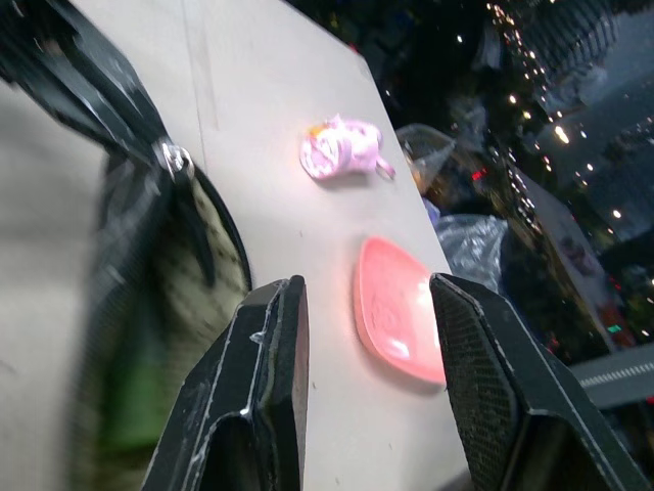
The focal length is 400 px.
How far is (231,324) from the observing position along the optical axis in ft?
0.23

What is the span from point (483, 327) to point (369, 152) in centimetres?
42.6

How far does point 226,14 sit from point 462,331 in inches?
21.97

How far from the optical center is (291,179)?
1.399ft

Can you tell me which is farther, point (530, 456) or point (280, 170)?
point (280, 170)

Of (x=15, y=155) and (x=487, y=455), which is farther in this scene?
(x=15, y=155)

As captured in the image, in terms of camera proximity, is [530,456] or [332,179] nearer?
[530,456]

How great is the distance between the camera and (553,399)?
5.8cm

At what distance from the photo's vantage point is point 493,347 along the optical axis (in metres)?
0.07

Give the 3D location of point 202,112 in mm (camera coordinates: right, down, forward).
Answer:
(-114, -129, 382)

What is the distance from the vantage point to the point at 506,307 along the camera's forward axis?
2.94 inches

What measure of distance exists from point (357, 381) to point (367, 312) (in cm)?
7.4

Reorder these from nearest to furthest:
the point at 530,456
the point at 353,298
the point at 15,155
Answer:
the point at 530,456
the point at 15,155
the point at 353,298

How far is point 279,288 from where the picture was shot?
8.3 cm

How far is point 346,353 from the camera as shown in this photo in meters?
0.36

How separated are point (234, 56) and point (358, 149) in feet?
0.61

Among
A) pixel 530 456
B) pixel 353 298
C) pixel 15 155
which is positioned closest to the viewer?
pixel 530 456

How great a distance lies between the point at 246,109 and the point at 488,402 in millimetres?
423

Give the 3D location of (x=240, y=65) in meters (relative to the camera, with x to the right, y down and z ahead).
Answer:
(-0.096, -0.215, 0.473)

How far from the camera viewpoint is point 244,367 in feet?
0.20

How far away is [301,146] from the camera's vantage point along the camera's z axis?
1.444ft

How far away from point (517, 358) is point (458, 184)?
986mm

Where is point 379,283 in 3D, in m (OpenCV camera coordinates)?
(0.062, 0.039, 0.430)
